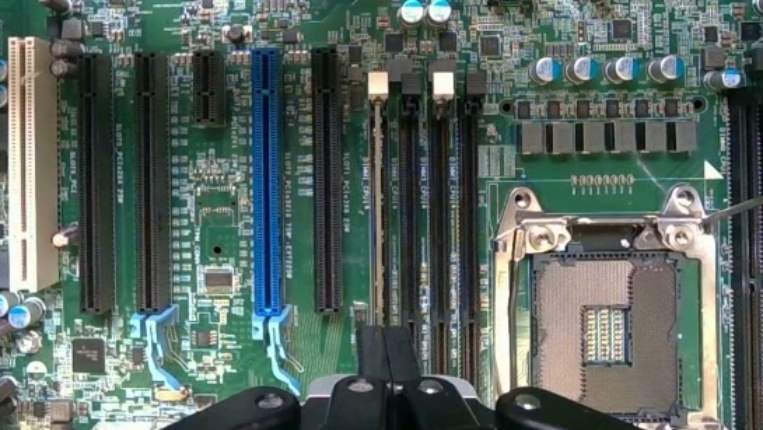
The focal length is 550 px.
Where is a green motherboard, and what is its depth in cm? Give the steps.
Position in the image: (318, 102)
Opposite edges: (56, 195), (728, 183)
Span in the image = √((728 - 56)² + (195 - 183)²) = 672 px
Physical span ≈ 23.6 cm
Depth = focal length · physical span / span in the image = 550 · 23.6 / 672 = 19.3 cm
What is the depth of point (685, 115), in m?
0.190
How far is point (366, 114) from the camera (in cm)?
19.4
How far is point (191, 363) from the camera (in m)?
0.195
